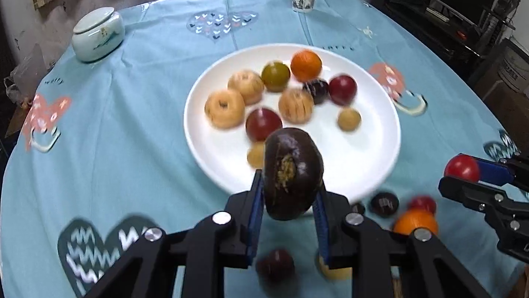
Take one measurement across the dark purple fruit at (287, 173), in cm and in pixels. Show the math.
Physical size: about 2.6 cm
Endpoints: (263, 172), (322, 176)
Size in pixels = sqrt((322 - 263)^2 + (176 - 172)^2) = 59 px
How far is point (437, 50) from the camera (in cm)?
87.6
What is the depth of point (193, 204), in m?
0.199
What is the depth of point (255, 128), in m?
0.227
